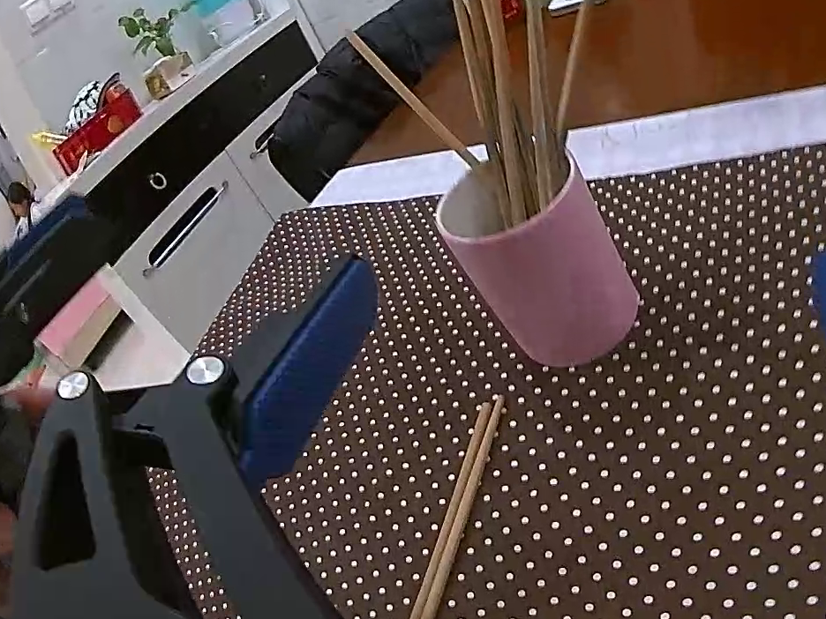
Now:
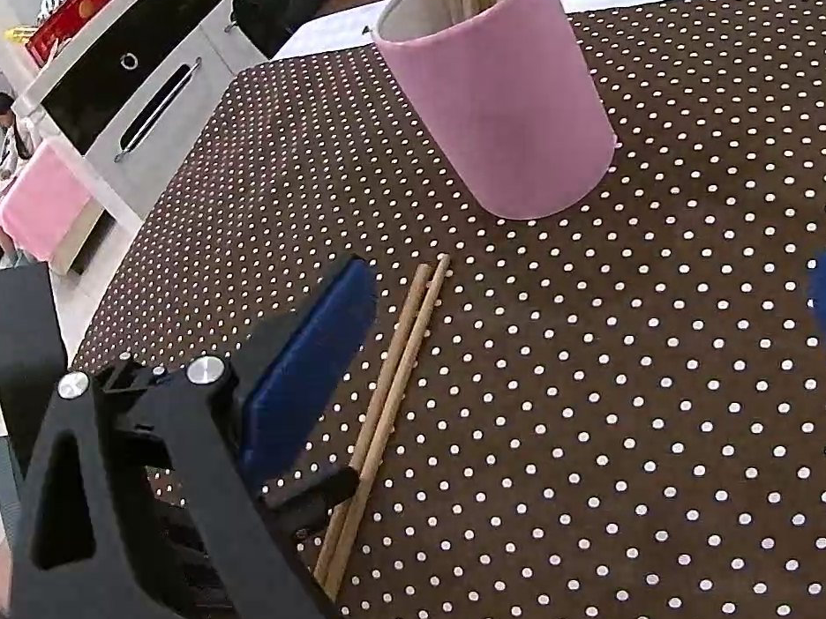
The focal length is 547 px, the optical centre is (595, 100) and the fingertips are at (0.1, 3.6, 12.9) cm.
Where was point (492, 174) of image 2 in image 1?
[537, 331]
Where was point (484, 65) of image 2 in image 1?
[534, 256]
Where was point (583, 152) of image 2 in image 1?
[612, 311]
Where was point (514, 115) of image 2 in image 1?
[557, 290]
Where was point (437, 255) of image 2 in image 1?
[492, 395]
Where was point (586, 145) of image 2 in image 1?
[614, 306]
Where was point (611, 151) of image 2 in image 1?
[635, 308]
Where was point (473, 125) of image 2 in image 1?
[523, 298]
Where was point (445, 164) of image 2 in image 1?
[492, 318]
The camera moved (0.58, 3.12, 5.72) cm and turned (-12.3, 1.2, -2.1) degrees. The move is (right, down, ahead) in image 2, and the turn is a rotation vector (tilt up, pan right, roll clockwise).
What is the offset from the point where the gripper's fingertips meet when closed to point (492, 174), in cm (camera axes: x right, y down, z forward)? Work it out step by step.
In image 1: (537, 331)
Lens distortion: too large to triangulate
Depth by eye ~ 24.2 cm
Right of the camera = (x - centre x) * depth / focal length = (492 - 595) * 24.2 / 547 = -4.6 cm
Down from the camera = (y - centre y) * depth / focal length = (174 - 100) * 24.2 / 547 = 3.3 cm
Offset = (right, down, depth) - fingertips = (-4.6, 3.3, 24.2) - (0.1, 3.6, 12.9) = (-4.7, -0.3, 11.3) cm
Would closing now pinch that exact spot? no
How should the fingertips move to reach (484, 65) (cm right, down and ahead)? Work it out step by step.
In image 1: (534, 256)
Lens distortion: too large to triangulate
Depth by eye ~ 20.3 cm
Right of the camera = (x - centre x) * depth / focal length = (484 - 595) * 20.3 / 547 = -4.1 cm
Down from the camera = (y - centre y) * depth / focal length = (65 - 100) * 20.3 / 547 = -1.3 cm
Offset = (right, down, depth) - fingertips = (-4.1, -1.3, 20.3) - (0.1, 3.6, 12.9) = (-4.2, -4.9, 7.4) cm
Would closing now pinch that exact spot? no
